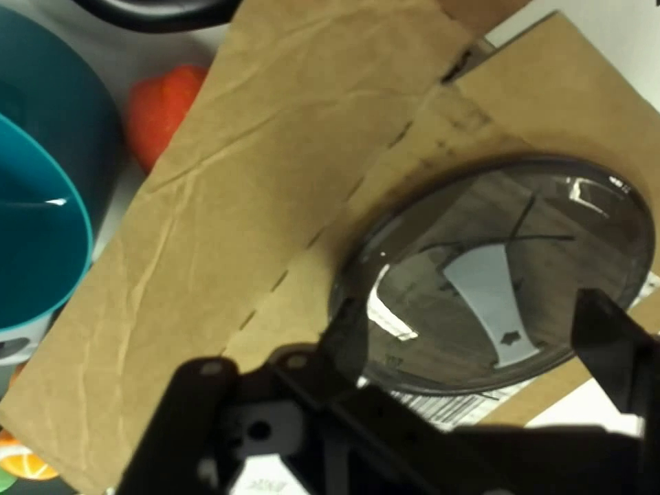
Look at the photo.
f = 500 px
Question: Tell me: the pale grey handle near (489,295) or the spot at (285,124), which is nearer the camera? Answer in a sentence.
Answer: The nearer one is the spot at (285,124).

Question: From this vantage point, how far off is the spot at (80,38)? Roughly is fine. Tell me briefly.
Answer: 0.22 meters from the camera.

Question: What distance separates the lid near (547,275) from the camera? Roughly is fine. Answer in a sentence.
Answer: Its depth is about 0.17 meters.

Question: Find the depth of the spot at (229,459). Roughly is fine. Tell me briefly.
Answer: Maybe 0.09 meters.

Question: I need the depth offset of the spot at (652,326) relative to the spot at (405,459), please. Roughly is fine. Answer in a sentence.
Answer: The gap is 0.12 meters.

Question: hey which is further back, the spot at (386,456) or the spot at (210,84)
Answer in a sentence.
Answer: That's the spot at (210,84).

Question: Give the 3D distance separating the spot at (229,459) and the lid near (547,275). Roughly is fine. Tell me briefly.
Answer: Estimated: 0.12 meters.

